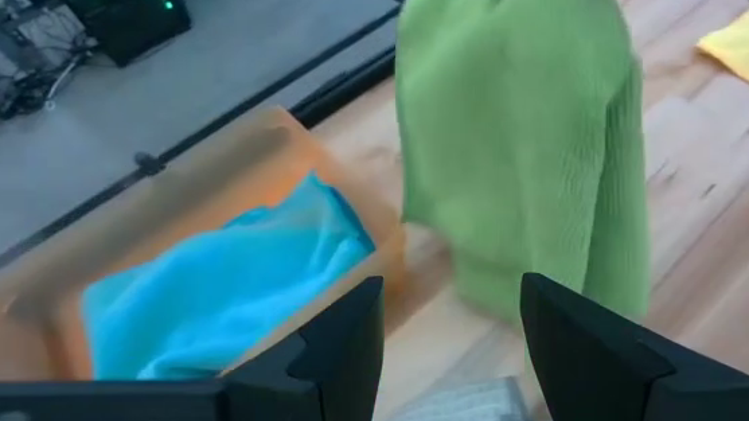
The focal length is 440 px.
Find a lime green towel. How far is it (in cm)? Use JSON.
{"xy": [521, 77], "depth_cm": 17.5}
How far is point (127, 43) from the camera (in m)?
2.25
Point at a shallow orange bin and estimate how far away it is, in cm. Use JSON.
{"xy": [240, 172], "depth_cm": 39.9}
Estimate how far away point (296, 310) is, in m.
0.28
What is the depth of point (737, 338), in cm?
26.3
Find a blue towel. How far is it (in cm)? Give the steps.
Pixel: (180, 312)
Endpoints: (93, 360), (360, 225)
Apparent span = √((360 - 93)² + (360 - 225)²) = 299 px
True span ≈ 20.0 cm
Depth = focal length · true span / apparent span = 440 · 20.0 / 299 = 29.4 cm
